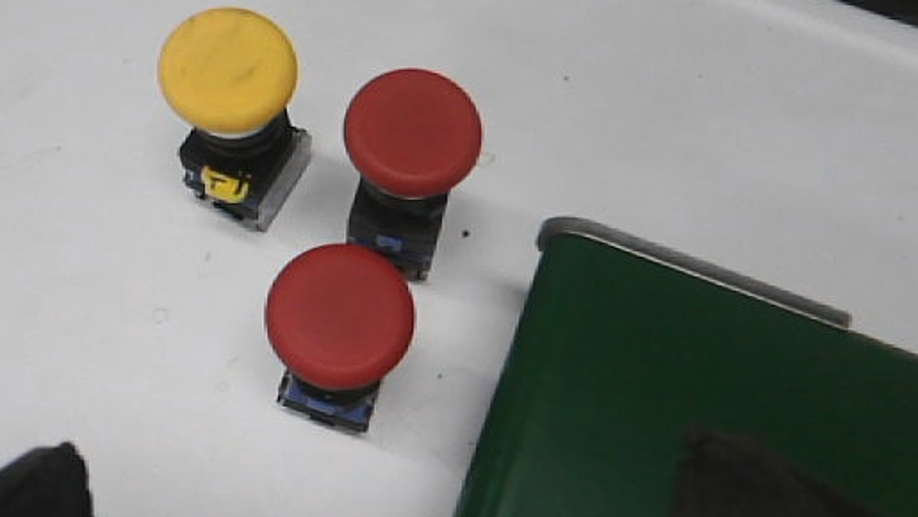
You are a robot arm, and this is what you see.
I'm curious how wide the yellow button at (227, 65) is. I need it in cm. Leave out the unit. 4
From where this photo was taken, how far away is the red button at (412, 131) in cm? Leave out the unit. 24
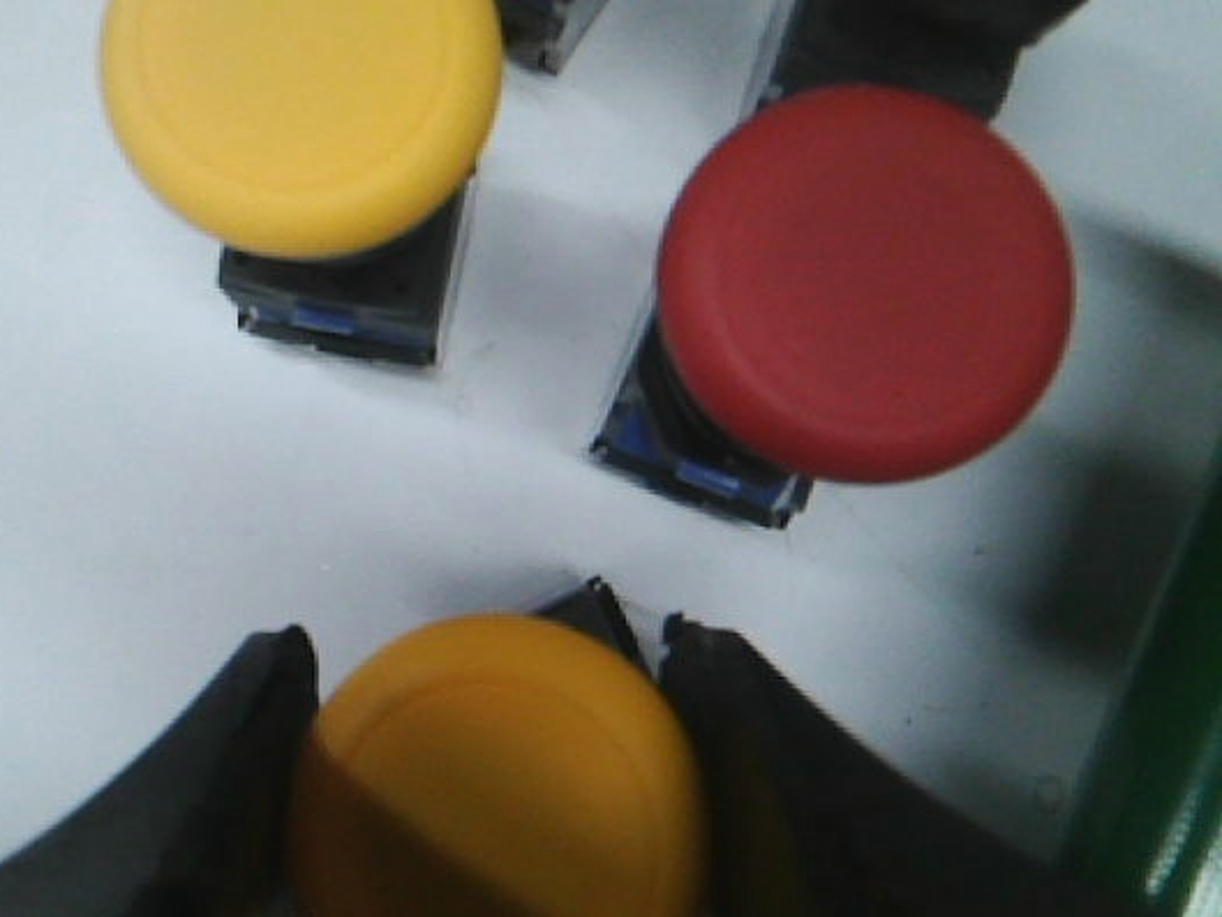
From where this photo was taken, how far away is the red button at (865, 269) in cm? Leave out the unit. 11
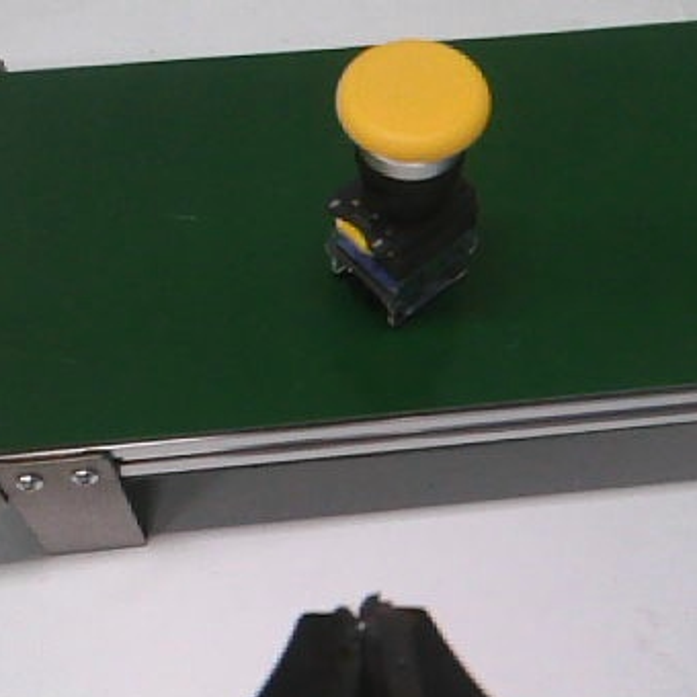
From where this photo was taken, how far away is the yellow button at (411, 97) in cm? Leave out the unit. 25
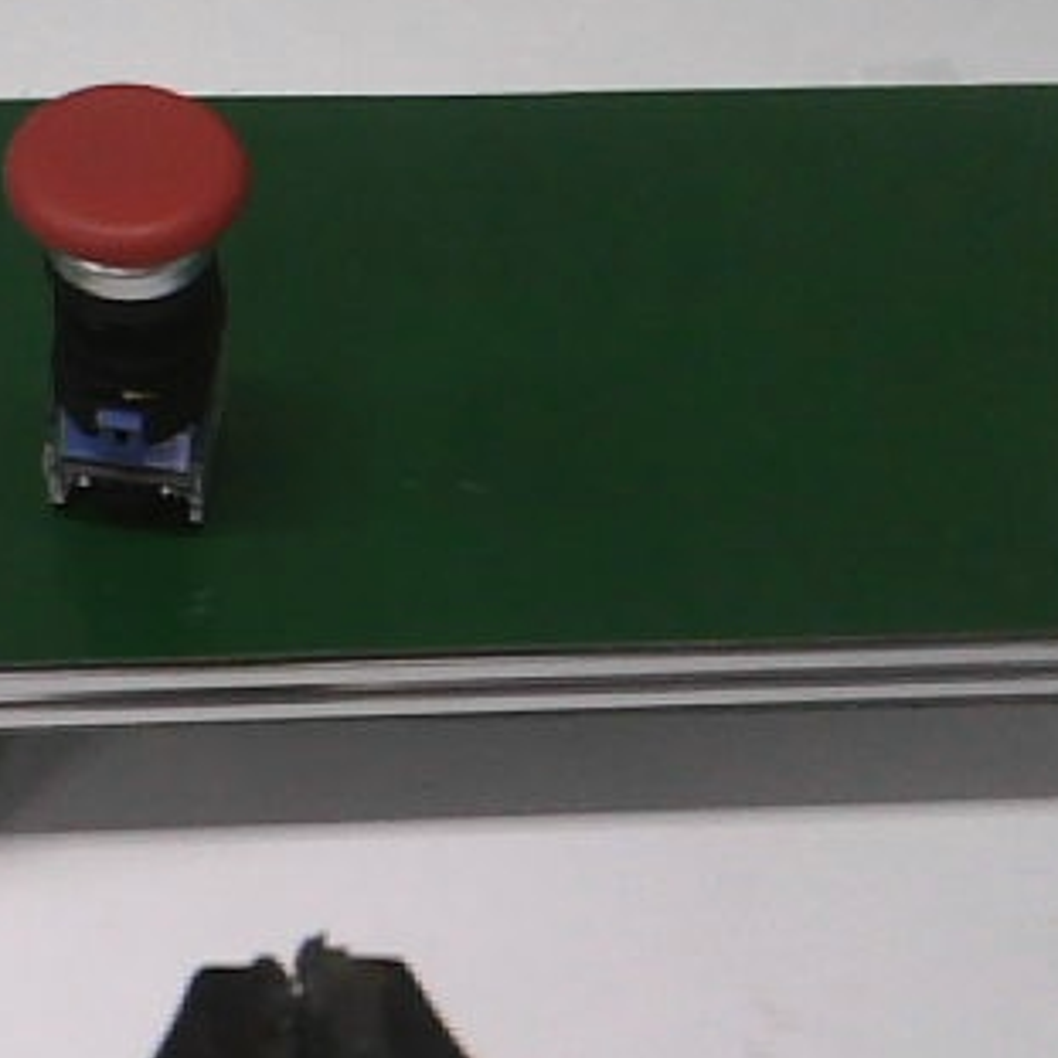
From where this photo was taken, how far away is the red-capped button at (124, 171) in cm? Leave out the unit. 27
